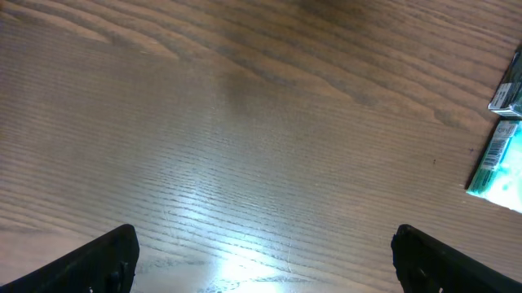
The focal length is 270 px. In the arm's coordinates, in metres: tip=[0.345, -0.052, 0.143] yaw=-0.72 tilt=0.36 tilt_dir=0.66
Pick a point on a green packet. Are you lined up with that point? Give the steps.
Green packet: pixel (495, 185)
Where the gripper would land: (250, 165)
Gap right in the picture ~ 0.218 m
Gap up in the picture ~ -0.014 m
Picture right, in the arm's axes = (cos(yaw), sin(yaw)) = (cos(-0.72), sin(-0.72)) = (0.752, -0.659)
Picture up, in the arm's axes = (-sin(yaw), cos(yaw)) = (0.659, 0.752)
Move = gap right * picture right + gap up * picture up = 0.218 * (0.752, -0.659) + (-0.014) * (0.659, 0.752) = (0.155, -0.154) m
New position = tip + move = (0.345, -0.052) + (0.155, -0.154) = (0.500, -0.206) m
Distance to move = sqrt(0.155**2 + (-0.154)**2) = 0.218 m
Lined up (within 0.02 m)? 0.218 >= 0.02, so no
